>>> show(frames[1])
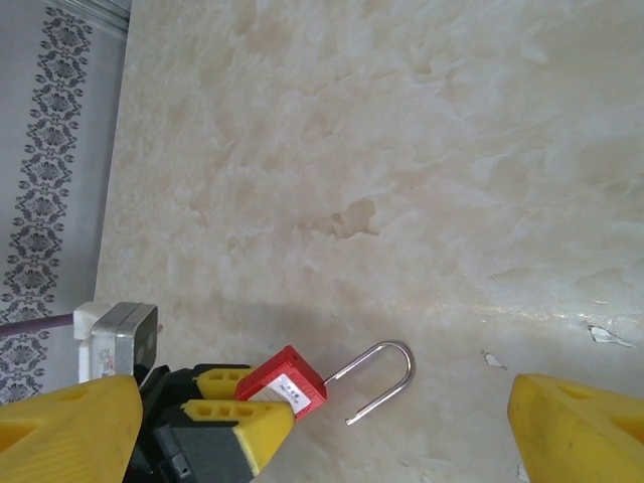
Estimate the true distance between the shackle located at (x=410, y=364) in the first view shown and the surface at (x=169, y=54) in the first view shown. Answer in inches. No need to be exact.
20 inches
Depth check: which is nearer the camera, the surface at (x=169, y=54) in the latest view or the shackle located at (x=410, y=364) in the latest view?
the shackle located at (x=410, y=364) in the latest view
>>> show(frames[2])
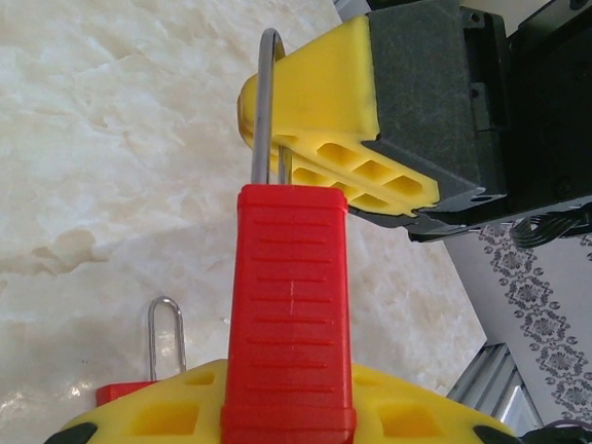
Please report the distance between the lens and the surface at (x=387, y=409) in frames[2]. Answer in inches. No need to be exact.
3 inches
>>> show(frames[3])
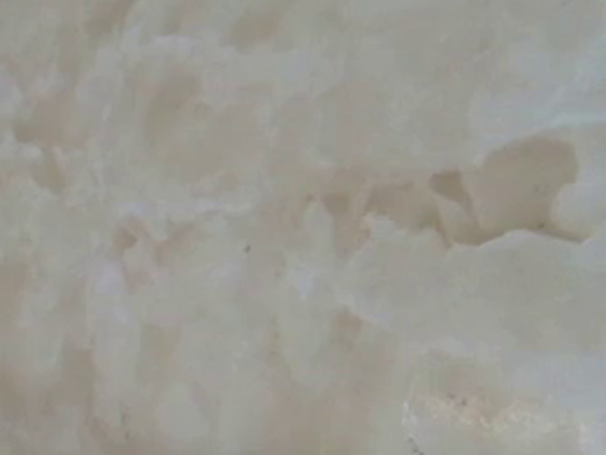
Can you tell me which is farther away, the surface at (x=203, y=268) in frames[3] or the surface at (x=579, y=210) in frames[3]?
the surface at (x=203, y=268) in frames[3]
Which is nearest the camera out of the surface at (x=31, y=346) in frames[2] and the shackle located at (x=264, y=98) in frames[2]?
the shackle located at (x=264, y=98) in frames[2]
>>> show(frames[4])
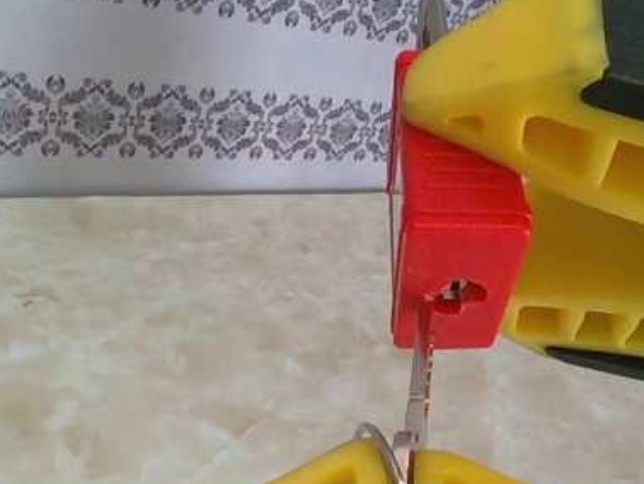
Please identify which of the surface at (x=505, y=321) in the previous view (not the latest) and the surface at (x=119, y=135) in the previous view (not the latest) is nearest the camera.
the surface at (x=505, y=321) in the previous view (not the latest)
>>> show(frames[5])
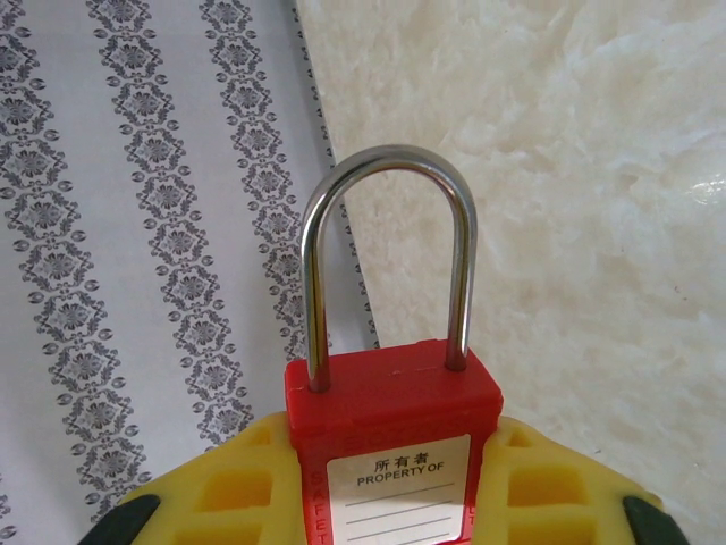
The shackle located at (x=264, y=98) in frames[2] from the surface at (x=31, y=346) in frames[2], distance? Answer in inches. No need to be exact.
8 inches
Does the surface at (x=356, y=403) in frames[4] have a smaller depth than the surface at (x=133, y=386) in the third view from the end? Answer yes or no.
no
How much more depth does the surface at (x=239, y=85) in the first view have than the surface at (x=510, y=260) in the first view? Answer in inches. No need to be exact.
8 inches
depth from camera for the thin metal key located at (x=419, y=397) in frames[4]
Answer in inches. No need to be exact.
4 inches
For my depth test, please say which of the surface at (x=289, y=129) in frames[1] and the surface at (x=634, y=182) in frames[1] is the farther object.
the surface at (x=289, y=129) in frames[1]
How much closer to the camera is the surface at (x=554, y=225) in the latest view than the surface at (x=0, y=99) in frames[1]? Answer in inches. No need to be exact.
12 inches
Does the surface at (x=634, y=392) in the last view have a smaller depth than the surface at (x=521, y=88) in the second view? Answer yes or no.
no
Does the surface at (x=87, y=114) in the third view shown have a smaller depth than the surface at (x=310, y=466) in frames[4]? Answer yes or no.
no
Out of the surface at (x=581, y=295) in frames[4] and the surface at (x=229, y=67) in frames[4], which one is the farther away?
the surface at (x=229, y=67) in frames[4]
